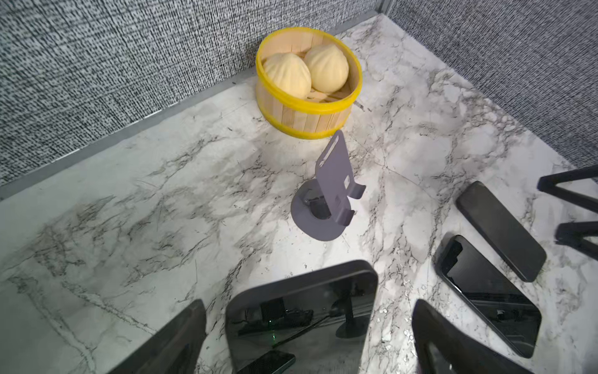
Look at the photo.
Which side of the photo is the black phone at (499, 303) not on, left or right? Left.
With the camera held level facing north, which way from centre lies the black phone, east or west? East.
